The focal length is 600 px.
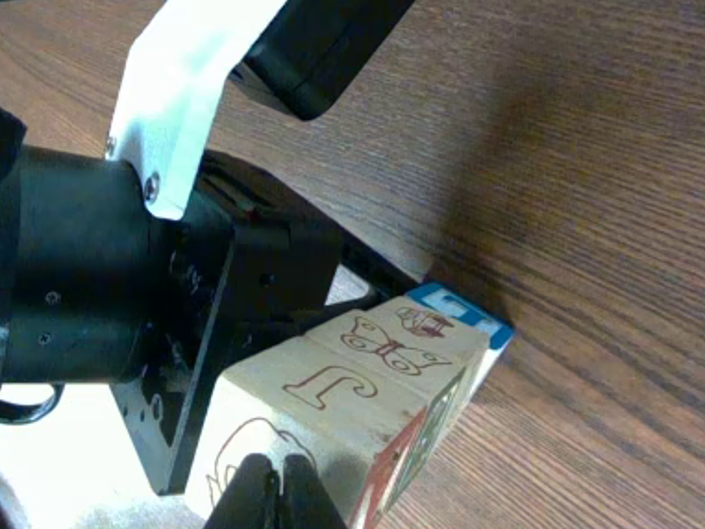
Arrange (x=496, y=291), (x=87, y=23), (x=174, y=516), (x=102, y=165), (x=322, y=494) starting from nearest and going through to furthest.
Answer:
1. (x=322, y=494)
2. (x=102, y=165)
3. (x=496, y=291)
4. (x=174, y=516)
5. (x=87, y=23)

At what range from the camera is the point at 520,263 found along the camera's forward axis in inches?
7.84

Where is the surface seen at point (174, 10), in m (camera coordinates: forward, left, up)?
(0.136, 0.042, 0.060)

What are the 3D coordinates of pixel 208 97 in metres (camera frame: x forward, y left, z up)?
(0.117, 0.029, 0.033)

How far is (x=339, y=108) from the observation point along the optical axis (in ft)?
0.793

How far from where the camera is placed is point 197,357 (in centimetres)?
11.7

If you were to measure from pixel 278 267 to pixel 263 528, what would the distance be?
58mm

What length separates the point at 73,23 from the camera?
364mm

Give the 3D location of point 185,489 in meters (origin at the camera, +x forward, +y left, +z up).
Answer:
(0.126, 0.036, -0.049)

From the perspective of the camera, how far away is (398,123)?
22.6 cm

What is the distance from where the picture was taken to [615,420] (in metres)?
0.183

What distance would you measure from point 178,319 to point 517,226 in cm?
11.8

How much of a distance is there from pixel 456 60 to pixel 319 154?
0.065 m

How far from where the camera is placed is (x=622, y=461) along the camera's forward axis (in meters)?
0.181

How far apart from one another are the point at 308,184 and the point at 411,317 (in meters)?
0.103

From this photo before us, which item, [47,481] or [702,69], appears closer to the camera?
[702,69]

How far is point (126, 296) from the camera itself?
0.126 metres

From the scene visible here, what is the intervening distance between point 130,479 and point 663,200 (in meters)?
0.289

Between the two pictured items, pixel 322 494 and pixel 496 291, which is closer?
pixel 322 494

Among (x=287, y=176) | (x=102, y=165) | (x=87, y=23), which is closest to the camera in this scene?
(x=102, y=165)

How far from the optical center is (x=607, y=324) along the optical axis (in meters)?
0.184

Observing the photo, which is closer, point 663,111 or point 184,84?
point 184,84
